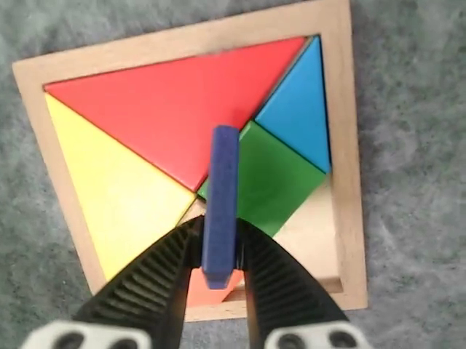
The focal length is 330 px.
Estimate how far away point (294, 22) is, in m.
0.11
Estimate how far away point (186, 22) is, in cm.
12.4
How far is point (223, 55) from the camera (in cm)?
11.5
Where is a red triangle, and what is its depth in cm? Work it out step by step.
Pixel: (175, 109)
Edges: (174, 60), (197, 187)
Apparent size = √((197 - 174)² + (187 - 60)²) = 129 px
Actual size ≈ 4.8 cm
Distance from the camera = focal length × actual size / apparent size = 330 × 4.8 / 129 = 12.3 cm
